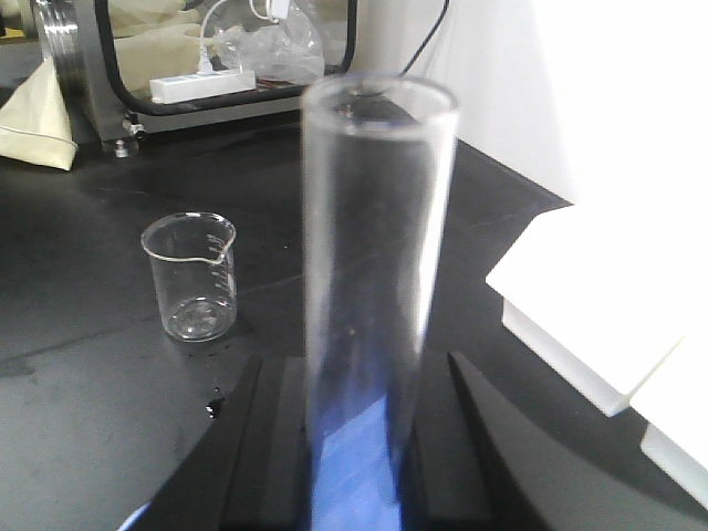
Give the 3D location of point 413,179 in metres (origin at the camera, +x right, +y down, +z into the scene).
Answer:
(0.008, -0.010, 0.077)

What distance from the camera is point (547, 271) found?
53.2cm

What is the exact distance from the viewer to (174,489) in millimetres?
74

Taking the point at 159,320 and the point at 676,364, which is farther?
the point at 159,320

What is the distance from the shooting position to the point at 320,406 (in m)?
0.091

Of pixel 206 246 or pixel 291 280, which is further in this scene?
pixel 291 280

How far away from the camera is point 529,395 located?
474 millimetres

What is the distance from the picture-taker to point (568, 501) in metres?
0.066

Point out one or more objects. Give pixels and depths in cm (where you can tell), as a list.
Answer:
- slim clear glass test tube (371, 254)
- black bench (101, 354): 47.6 cm
- small clear glass beaker (194, 278)

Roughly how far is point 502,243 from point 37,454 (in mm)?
520

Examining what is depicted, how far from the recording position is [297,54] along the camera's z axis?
921 millimetres

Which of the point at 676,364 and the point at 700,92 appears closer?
the point at 676,364

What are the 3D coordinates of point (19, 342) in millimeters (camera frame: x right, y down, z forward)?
(-293, 82, 481)

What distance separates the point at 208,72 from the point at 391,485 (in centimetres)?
84.5

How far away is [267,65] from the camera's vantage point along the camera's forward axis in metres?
0.904

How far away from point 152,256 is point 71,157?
405 mm

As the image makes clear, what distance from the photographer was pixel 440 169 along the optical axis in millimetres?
80

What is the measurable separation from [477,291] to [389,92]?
52.1cm
